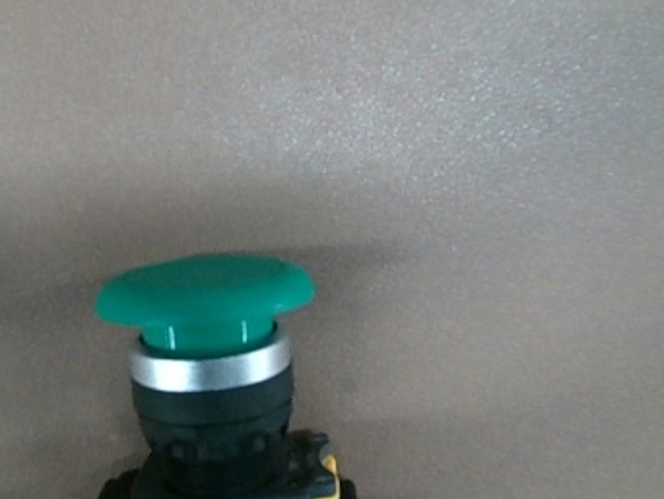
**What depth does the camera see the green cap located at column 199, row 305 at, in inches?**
5.0 inches.

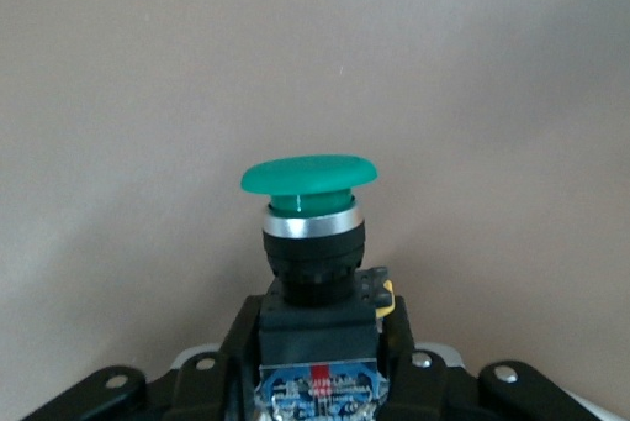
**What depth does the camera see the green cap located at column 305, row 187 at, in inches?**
5.2 inches.

